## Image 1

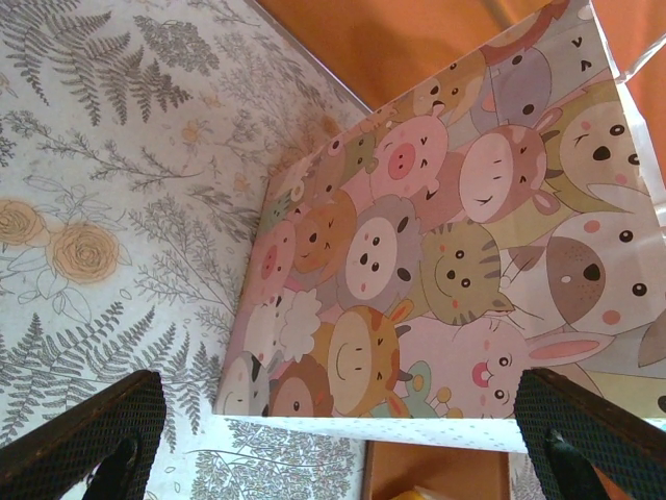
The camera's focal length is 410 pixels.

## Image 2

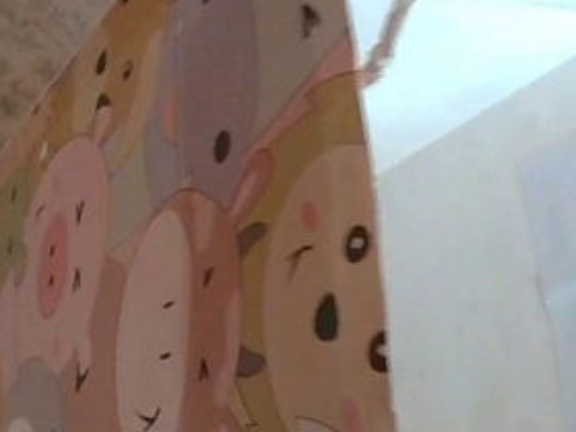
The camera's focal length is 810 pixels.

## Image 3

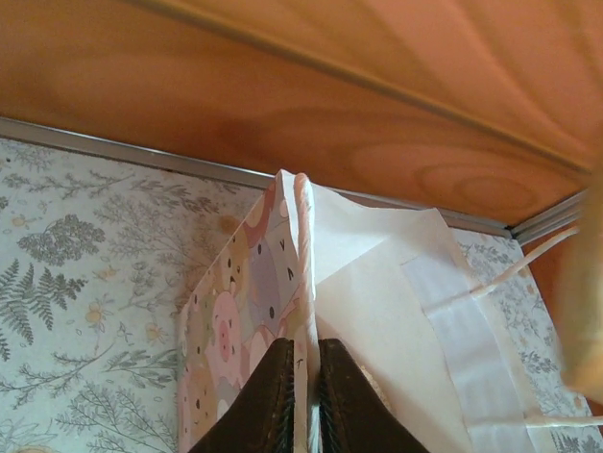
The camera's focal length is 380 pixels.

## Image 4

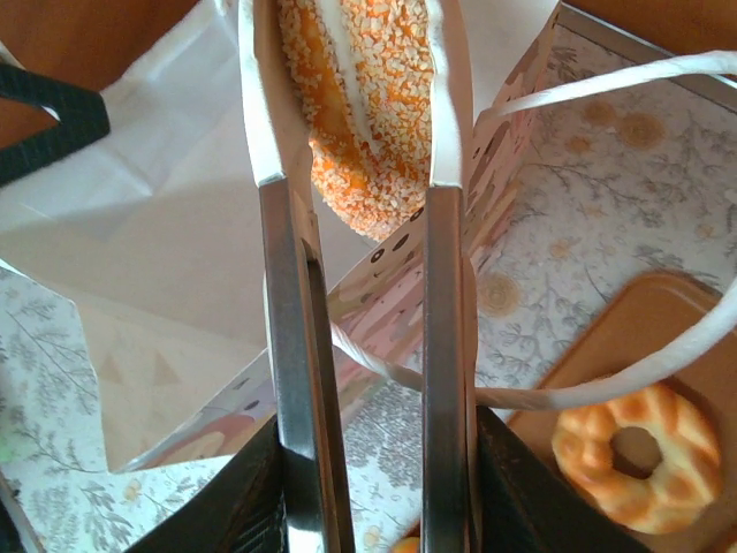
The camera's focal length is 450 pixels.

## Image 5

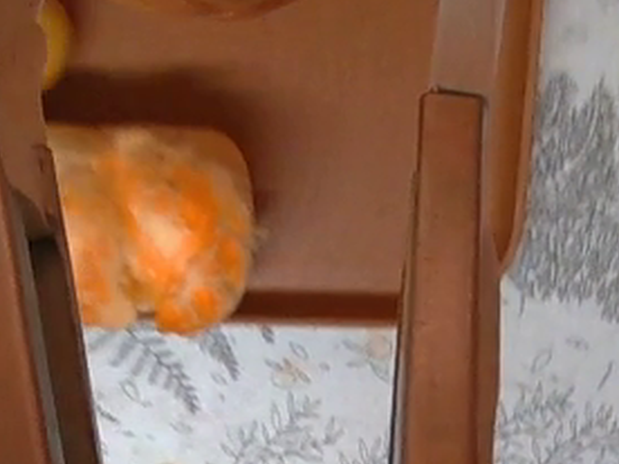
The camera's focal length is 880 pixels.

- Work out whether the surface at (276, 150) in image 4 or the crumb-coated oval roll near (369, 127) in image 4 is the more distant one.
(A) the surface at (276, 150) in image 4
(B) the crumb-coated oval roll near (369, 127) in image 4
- (B) the crumb-coated oval roll near (369, 127) in image 4
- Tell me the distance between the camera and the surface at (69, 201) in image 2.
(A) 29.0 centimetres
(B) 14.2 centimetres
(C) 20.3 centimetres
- (C) 20.3 centimetres
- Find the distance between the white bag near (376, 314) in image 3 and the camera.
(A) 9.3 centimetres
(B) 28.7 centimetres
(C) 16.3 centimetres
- (B) 28.7 centimetres
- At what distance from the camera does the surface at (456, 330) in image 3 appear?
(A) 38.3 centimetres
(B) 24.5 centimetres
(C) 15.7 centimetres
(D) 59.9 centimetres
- (B) 24.5 centimetres
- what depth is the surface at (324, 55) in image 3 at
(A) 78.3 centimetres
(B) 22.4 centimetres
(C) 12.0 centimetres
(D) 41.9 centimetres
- (D) 41.9 centimetres
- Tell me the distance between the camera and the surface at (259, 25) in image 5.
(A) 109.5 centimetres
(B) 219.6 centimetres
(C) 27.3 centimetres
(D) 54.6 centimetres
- (C) 27.3 centimetres
